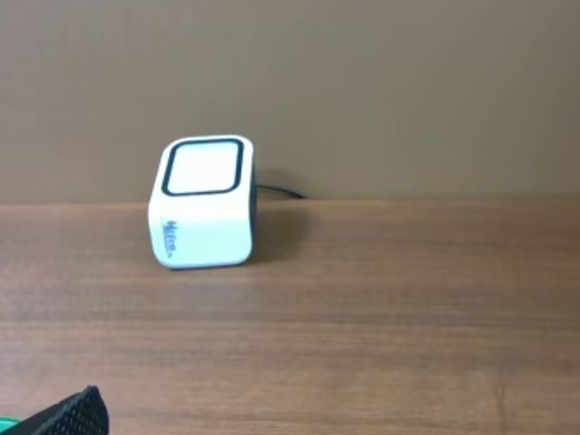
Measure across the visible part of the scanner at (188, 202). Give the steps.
Real size ~ 9.5 cm
Opposite edges: (149, 202), (255, 202)
Size in pixels = 255 - 149 = 106 px
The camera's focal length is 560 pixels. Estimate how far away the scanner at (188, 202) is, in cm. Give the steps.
Distance = focal length * real size / size in pixels = 560 * 9.5 / 106 = 50.2 cm
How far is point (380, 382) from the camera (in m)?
0.368
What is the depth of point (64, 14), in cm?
56.4
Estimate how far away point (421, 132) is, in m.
0.606
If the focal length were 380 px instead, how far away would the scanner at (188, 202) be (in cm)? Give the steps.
Distance = focal length * real size / size in pixels = 380 * 9.5 / 106 = 34.1 cm
